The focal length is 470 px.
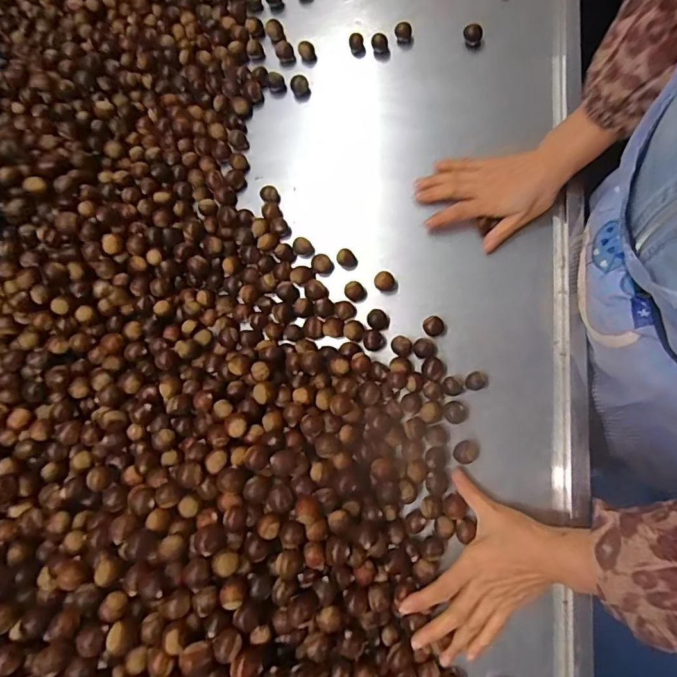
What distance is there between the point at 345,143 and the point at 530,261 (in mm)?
268

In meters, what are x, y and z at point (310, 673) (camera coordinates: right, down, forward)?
(-0.020, 0.283, 0.447)

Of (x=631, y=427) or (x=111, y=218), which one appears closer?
(x=631, y=427)

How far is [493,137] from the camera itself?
52.9cm

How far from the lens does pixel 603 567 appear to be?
37.3cm

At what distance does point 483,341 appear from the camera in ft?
1.68

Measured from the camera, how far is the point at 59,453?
531 mm

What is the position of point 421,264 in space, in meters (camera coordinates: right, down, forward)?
(0.098, -0.089, 0.531)

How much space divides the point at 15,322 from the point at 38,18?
1.338 feet

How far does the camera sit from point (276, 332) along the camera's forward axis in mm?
538

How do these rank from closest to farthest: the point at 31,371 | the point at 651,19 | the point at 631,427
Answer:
the point at 651,19, the point at 631,427, the point at 31,371

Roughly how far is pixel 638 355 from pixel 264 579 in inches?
15.14

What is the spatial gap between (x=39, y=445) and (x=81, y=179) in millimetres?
290

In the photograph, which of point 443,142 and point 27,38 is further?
point 27,38

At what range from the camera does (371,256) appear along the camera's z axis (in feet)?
1.79

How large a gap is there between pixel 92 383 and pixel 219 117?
1.143 ft

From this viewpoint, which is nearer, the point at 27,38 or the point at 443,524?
the point at 443,524

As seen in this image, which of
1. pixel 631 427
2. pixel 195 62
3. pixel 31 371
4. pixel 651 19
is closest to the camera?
pixel 651 19

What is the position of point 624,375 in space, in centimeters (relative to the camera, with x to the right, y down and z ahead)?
(25.9, 3.2, 40.6)

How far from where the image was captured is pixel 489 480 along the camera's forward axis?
1.629 feet

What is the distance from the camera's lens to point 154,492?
0.48 metres

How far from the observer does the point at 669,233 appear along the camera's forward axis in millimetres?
235

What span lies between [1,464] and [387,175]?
50.2 cm
